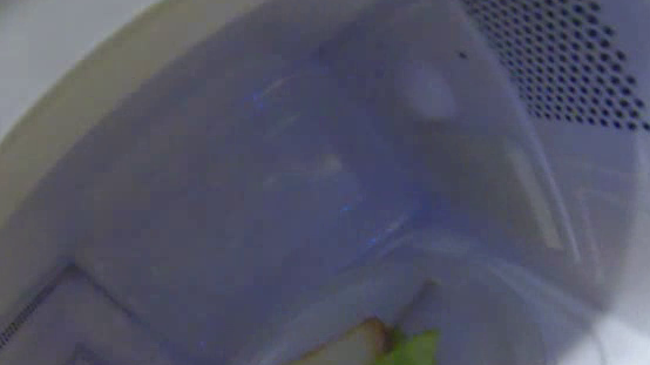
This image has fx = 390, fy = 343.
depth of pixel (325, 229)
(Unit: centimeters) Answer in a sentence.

The photo places pixel (325, 229) at a depth of 27.8 cm.

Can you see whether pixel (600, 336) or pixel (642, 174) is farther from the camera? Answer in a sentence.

When pixel (600, 336) and pixel (642, 174) are compared by camera distance, the farther is pixel (600, 336).

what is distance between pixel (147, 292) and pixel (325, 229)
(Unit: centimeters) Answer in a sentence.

As the crow flies, pixel (147, 292) to pixel (325, 229) is 14.7 cm.

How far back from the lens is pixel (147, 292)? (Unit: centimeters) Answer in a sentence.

Measured from the camera, pixel (147, 292) is 24.5 cm away.

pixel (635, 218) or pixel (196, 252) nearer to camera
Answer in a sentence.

Of pixel (635, 218) and pixel (196, 252), nearest the camera position is pixel (635, 218).

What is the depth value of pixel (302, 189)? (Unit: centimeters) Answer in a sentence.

Pixel (302, 189) lies at roughly 27.3 cm from the camera.

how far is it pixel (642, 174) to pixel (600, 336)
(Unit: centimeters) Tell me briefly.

Straight-line distance, pixel (642, 174) to pixel (600, 336): 9.0 cm.

